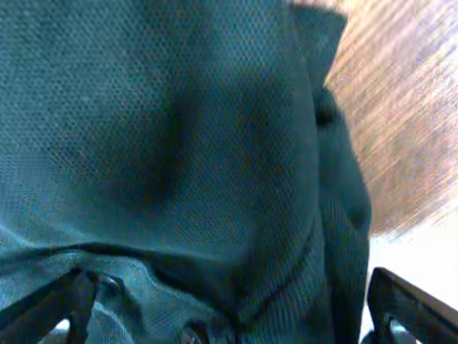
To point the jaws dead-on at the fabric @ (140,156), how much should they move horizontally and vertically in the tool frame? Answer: 0.9in left, 1.6in up
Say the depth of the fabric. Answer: 3.1in
